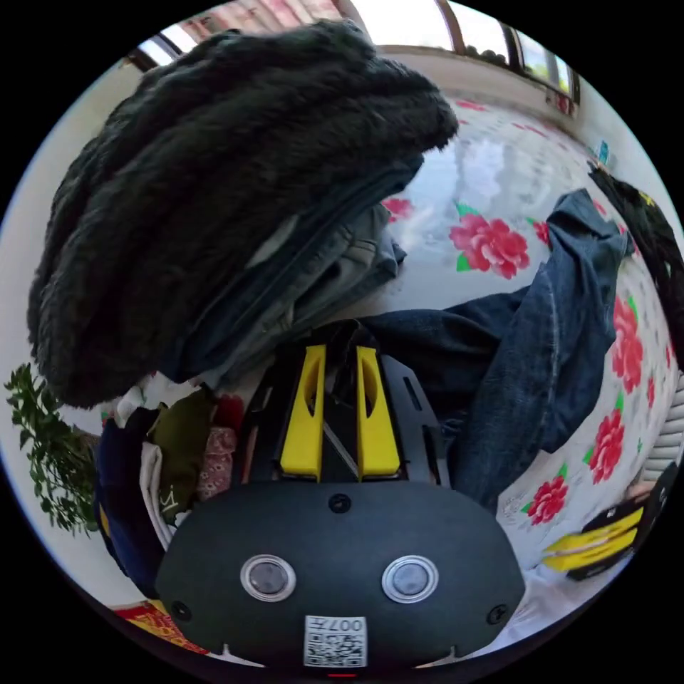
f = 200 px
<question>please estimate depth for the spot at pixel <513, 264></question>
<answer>223 millimetres</answer>
